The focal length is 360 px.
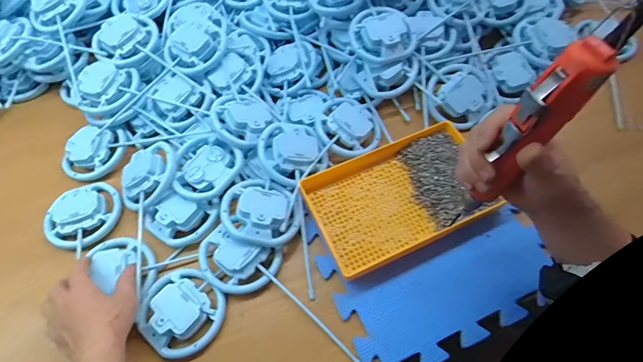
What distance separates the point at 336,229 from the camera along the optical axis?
492mm

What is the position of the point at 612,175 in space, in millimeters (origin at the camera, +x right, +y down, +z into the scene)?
(488, -10, 608)

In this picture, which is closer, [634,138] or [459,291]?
[459,291]

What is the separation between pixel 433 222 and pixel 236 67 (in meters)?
0.386

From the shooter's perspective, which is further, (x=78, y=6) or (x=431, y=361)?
(x=78, y=6)

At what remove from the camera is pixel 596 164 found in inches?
23.90

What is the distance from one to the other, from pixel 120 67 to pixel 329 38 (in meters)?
0.355

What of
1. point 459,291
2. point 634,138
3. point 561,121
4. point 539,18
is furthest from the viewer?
point 539,18

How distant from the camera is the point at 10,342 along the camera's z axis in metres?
0.454

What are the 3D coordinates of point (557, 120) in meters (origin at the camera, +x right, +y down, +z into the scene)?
(0.174, -0.044, 0.267)

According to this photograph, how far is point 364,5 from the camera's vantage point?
0.625 metres

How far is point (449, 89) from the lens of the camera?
1.911 feet

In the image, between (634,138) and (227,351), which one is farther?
(634,138)

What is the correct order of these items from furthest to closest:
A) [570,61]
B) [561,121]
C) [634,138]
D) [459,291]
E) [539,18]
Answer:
[539,18], [634,138], [459,291], [561,121], [570,61]

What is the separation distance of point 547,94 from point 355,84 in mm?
389

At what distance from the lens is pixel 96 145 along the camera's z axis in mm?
566

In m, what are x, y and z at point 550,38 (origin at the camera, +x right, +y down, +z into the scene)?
(0.389, -0.243, 0.617)

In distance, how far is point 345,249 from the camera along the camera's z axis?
477mm

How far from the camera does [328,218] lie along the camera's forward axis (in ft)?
1.646

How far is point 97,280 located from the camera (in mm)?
458

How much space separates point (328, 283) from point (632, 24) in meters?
0.382

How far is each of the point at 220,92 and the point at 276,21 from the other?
0.186 m

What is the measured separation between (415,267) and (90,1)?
0.728 meters
